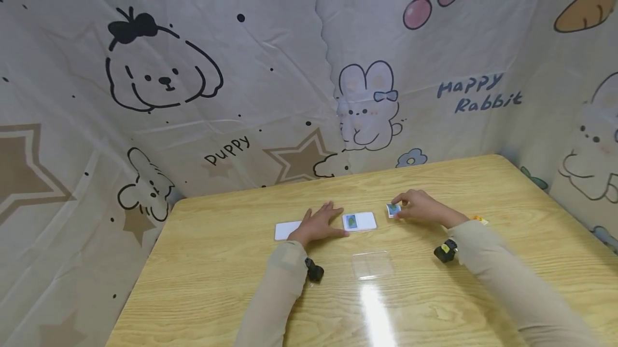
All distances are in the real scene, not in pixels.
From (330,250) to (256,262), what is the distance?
0.173 m

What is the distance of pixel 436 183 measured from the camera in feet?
2.108

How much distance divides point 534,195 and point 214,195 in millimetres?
867

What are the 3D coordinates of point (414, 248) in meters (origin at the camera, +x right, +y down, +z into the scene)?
(0.228, 0.179, 0.514)

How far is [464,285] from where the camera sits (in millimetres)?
448

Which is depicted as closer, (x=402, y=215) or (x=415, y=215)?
(x=415, y=215)

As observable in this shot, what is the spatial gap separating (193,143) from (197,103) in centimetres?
12.8

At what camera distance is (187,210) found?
2.363ft

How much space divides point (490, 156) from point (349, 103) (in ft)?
1.508

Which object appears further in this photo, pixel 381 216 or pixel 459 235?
pixel 381 216

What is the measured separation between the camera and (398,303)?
1.447 feet

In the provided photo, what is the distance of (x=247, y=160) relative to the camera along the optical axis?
2.175 ft

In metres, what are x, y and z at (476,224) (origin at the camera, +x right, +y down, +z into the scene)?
(0.286, 0.096, 0.408)

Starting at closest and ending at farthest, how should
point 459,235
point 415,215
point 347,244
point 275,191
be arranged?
point 459,235 < point 415,215 < point 347,244 < point 275,191

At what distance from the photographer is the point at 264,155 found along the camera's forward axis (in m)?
0.650

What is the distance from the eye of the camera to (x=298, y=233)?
1.657 ft

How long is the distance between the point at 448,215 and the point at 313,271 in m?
0.292

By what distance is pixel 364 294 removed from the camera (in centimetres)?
46.3

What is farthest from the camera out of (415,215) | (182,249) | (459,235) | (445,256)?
(182,249)

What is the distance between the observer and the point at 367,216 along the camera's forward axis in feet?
1.931

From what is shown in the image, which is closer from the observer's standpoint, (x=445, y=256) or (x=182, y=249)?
(x=445, y=256)

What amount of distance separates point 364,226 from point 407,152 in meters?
0.274

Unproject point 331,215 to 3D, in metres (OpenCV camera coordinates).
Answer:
(0.056, 0.113, 0.589)
